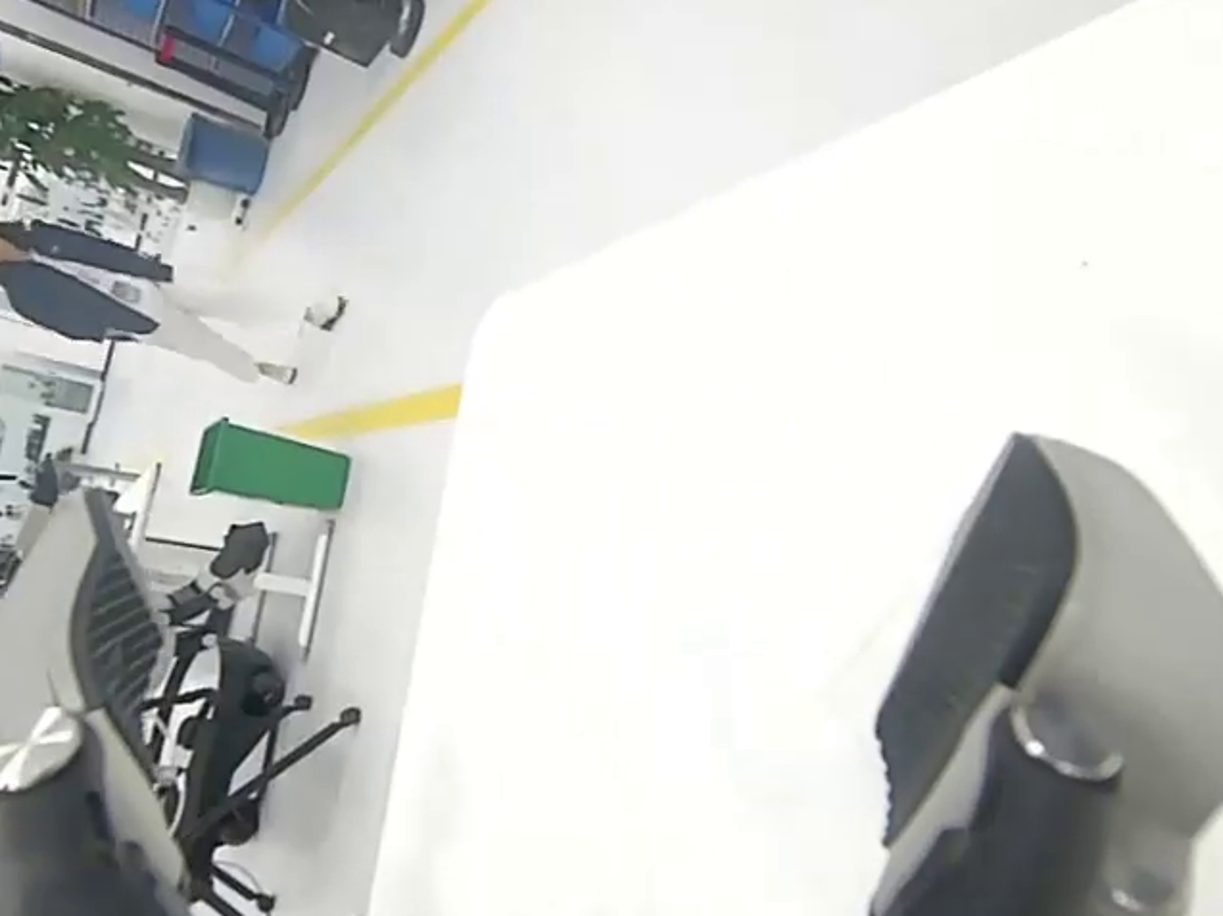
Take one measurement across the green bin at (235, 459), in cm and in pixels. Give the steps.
Physical size ≈ 48.1 cm
Edges: (199, 455), (346, 482)
Size in pixels = √((346 - 199)² + (482 - 455)²) = 149 px
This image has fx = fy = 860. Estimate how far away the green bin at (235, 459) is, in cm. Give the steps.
Distance from the camera = focal length · physical size / size in pixels = 860 · 48.1 / 149 = 277.6 cm
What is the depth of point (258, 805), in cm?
278.2
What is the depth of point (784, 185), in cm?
47.2
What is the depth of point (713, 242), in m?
0.51
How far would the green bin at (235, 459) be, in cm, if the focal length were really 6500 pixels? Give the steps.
Distance from the camera = focal length · physical size / size in pixels = 6500 · 48.1 / 149 = 2098.3 cm
